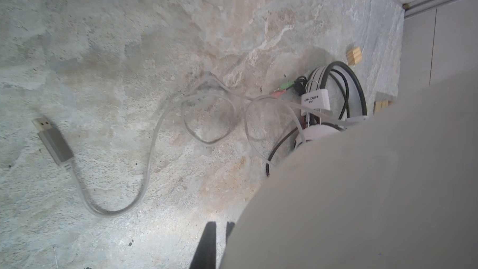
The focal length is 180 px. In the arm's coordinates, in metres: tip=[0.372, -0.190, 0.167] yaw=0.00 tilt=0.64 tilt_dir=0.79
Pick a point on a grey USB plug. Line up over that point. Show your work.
Grey USB plug: at (53, 141)
Spot straight below the gripper: (161, 167)
Offset right in the picture ~ -0.107 m
Offset up in the picture ~ 0.037 m
Picture right, in the arm's axes = (cos(yaw), sin(yaw)) = (cos(0.00), sin(0.00)) = (1.000, 0.000)
Picture up, in the arm's axes = (-sin(yaw), cos(yaw)) = (0.000, 1.000)
Move = offset right * picture right + offset up * picture up = -0.107 * (1.000, 0.000) + 0.037 * (0.000, 1.000) = (-0.107, 0.037) m
New position = tip + move = (0.372, -0.190) + (-0.107, 0.037) = (0.265, -0.153) m
Length of the move = sqrt((-0.107)**2 + 0.037**2) = 0.113 m
Already lined up (within 0.02 m)? 0.113 >= 0.02, so no
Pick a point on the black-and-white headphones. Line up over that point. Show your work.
Black-and-white headphones: at (315, 98)
Spot straight below the gripper: (161, 167)
Offset right in the picture ~ 0.240 m
Offset up in the picture ~ 0.092 m
Picture right, in the arm's axes = (cos(yaw), sin(yaw)) = (cos(0.00), sin(0.00)) = (1.000, 0.000)
Picture up, in the arm's axes = (-sin(yaw), cos(yaw)) = (0.000, 1.000)
Move = offset right * picture right + offset up * picture up = 0.240 * (1.000, 0.000) + 0.092 * (0.000, 1.000) = (0.240, 0.092) m
New position = tip + move = (0.372, -0.190) + (0.240, 0.092) = (0.612, -0.098) m
Length of the move = sqrt(0.240**2 + 0.092**2) = 0.257 m
Already lined up (within 0.02 m)? 0.257 >= 0.02, so no
